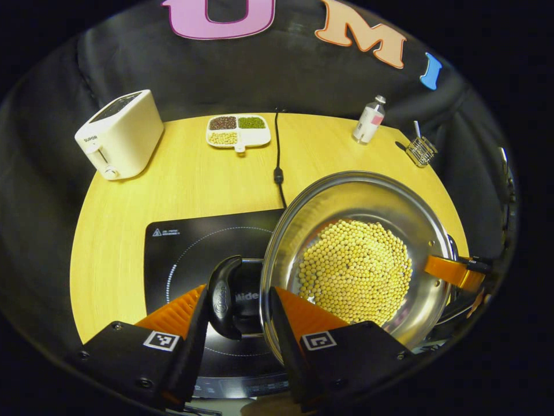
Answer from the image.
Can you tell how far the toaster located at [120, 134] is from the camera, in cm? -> around 21.1cm
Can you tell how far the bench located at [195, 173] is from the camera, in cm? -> around 34.3cm
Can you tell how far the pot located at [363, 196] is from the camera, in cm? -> around 22.1cm
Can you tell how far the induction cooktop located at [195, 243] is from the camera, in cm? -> around 21.8cm
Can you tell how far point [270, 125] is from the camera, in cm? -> around 47.6cm
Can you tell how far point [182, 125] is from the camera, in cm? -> around 43.0cm
